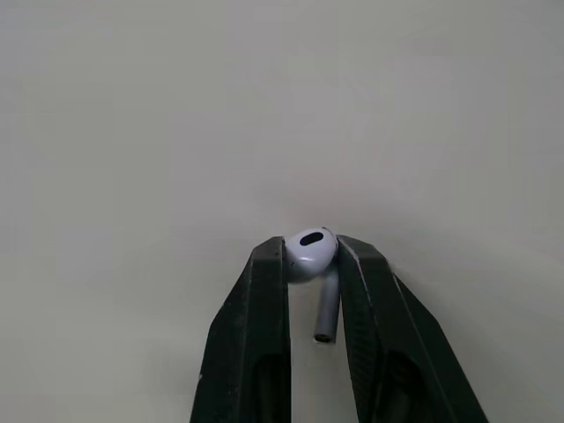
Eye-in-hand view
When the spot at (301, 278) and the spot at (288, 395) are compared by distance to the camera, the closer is the spot at (288, 395).
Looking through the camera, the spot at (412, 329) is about 6 centimeters away.
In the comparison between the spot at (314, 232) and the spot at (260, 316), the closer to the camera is the spot at (260, 316).
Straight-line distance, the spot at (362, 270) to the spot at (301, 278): 2 centimeters.
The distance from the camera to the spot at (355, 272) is 8 centimeters.
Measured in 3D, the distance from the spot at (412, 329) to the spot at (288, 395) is 3 centimeters.
